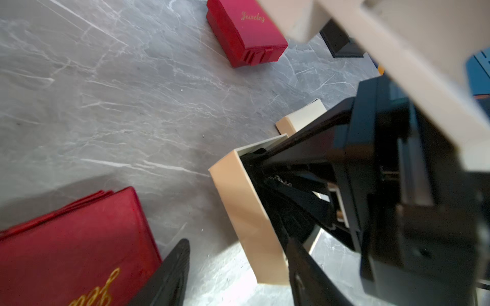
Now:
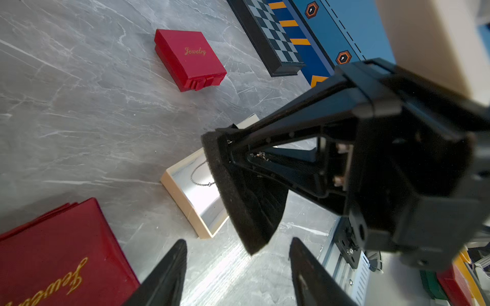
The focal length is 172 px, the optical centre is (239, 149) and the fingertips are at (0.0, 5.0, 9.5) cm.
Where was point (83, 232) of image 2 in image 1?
[116, 232]
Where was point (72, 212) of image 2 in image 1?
[106, 203]
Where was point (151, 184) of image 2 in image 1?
[196, 175]
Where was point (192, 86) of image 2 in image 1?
[247, 59]
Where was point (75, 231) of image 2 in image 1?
[107, 229]
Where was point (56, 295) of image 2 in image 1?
out of view
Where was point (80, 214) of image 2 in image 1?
[115, 206]
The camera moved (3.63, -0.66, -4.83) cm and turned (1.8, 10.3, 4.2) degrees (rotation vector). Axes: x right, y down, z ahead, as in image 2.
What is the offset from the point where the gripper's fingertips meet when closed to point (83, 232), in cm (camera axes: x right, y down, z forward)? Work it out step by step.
Same point in image 1: (116, 232)
Lens distortion: small
Without the rotation = (116, 232) rotated by (-1.8, -10.3, -4.2) degrees = (67, 265)
Parallax in y = 265 − 232 = 33 px
Pixels from centre = 265 − 149 = 116 px
Depth = (focal length × move down − pixels from centre × move ahead) ÷ parallax = (172 × (-0.66) − 116 × (-4.83)) ÷ 33 = (-113.52 − (-560.28)) ÷ 33 = 446.76 ÷ 33 = 13.5 cm
Right of the camera ≈ -12.3 cm
Down from the camera ≈ 6.1 cm
Offset = (right, down, depth) − fingertips = (-12.3, 6.1, 13.5) − (0.0, 5.0, 9.5) = (-12.3, 1.1, 4.0) cm
Between the fingers? no
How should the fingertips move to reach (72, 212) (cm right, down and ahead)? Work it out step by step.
Same point in image 1: (106, 203)
Lens distortion: small
Without the rotation = (106, 203) rotated by (-1.8, -10.3, -4.2) degrees = (51, 232)
Parallax in x = 51 − 72 = -21 px
Pixels from centre = 51 − 239 = -188 px
Depth = (focal length × move right − pixels from centre × move ahead) ÷ parallax = (172 × 3.63 − (-188) × (-4.83)) ÷ (-21) = (624.36 − 908.04) ÷ (-21) = -283.68 ÷ (-21) = 13.5 cm
Right of the camera ≈ -13.2 cm
Down from the camera ≈ 4.6 cm
Offset = (right, down, depth) − fingertips = (-13.2, 4.6, 13.5) − (0.0, 5.0, 9.5) = (-13.2, -0.4, 4.0) cm
Between the fingers? no
